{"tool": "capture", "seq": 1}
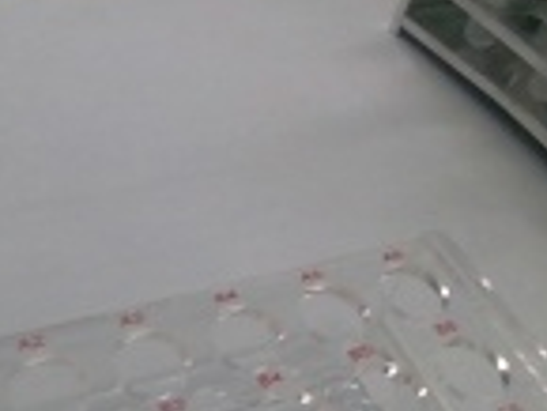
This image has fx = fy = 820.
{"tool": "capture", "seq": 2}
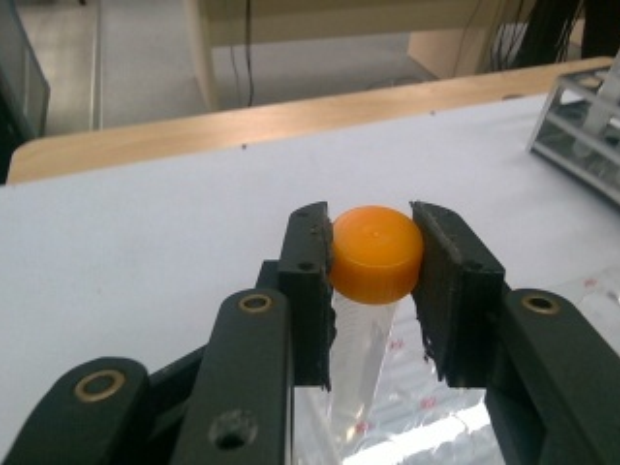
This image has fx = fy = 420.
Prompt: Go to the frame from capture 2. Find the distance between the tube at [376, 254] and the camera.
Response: It's 3.7 in away.

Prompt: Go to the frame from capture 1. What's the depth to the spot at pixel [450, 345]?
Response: Approximately 8.1 in.

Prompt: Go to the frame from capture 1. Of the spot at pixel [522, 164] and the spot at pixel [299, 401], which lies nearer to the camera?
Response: The spot at pixel [299, 401].

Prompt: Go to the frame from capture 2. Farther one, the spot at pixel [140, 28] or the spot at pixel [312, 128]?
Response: The spot at pixel [140, 28], I'd say.

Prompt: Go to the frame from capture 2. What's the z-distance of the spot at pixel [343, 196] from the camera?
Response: Depth: 13.1 in.

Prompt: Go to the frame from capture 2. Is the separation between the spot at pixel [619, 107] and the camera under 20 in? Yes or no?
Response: Yes.

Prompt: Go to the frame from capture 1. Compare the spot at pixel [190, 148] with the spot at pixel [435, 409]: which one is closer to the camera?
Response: the spot at pixel [435, 409]

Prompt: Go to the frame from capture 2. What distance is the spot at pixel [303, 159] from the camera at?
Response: Maybe 14.4 in.

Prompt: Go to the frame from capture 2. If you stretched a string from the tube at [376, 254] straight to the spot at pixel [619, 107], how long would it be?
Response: ~12.3 in

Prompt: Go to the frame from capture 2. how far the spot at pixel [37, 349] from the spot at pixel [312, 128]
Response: I get 12.3 in.

